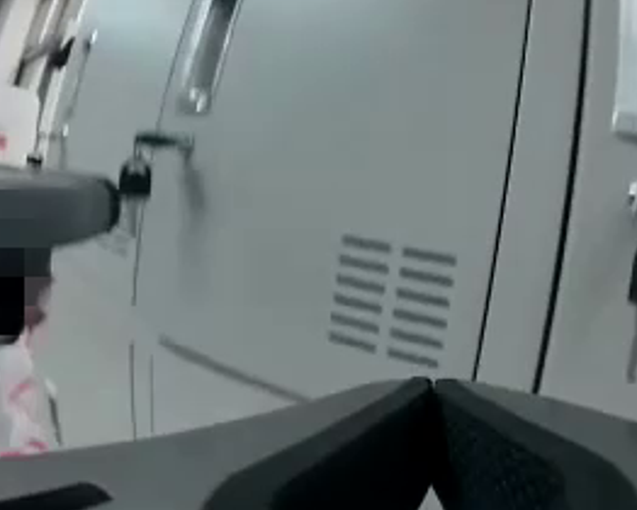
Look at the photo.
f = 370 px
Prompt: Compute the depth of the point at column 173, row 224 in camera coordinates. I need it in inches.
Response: Estimated at 12 in.

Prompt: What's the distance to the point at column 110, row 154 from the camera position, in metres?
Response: It's roughly 0.36 m from the lens.

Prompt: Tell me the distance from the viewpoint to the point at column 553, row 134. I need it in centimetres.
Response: Around 14 cm.

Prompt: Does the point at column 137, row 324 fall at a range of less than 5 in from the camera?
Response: no

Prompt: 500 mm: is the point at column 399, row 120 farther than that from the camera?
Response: no

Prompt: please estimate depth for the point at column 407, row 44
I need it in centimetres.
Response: Estimated at 18 cm.

